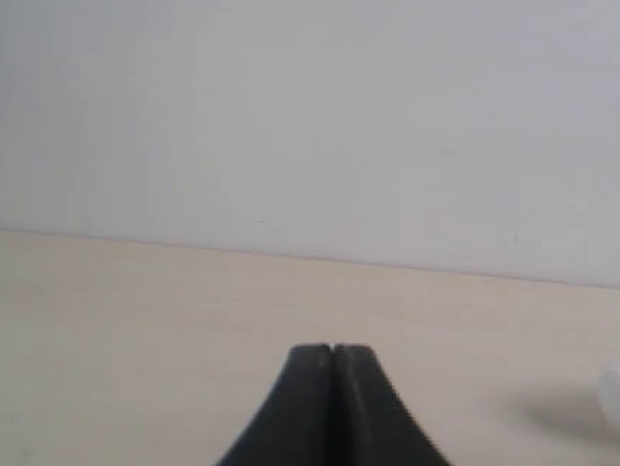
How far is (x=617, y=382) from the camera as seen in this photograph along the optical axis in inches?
19.06

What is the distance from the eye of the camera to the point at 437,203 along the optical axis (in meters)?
0.698

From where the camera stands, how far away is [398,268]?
2.376 ft

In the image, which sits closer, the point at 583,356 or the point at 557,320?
the point at 583,356

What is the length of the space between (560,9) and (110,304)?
18.23 inches

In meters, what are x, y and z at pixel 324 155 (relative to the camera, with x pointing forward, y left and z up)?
(0.676, -0.014, 0.074)

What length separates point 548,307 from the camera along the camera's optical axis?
0.677 m

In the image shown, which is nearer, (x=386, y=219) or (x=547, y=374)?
(x=547, y=374)

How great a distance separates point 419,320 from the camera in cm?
62.8

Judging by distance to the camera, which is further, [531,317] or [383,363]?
[531,317]

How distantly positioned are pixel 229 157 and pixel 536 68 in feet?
0.973

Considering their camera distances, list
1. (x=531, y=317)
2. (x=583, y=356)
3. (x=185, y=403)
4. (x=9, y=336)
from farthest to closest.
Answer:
(x=531, y=317), (x=583, y=356), (x=9, y=336), (x=185, y=403)

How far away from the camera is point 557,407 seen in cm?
52.8

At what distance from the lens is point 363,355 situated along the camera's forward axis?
0.109 meters

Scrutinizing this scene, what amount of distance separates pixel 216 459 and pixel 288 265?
284 mm

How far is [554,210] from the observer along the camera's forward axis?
703 millimetres

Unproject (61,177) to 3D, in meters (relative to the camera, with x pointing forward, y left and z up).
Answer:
(0.685, 0.236, 0.053)

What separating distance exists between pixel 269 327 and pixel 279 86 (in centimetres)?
21.9

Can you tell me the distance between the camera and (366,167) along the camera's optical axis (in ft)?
2.234

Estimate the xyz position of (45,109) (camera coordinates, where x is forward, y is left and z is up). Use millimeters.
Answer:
(655, 240, 113)

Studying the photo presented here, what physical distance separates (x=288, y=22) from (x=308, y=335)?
271mm

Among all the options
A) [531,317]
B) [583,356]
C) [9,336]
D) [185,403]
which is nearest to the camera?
[185,403]

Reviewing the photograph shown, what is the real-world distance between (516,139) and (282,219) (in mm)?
239
